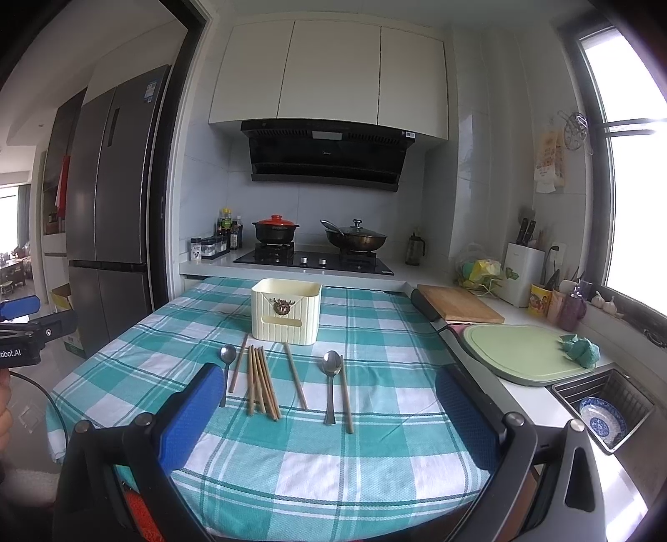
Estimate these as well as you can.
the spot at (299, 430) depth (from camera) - 13.7 in
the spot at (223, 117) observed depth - 40.9 in
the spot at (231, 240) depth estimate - 57.8 in
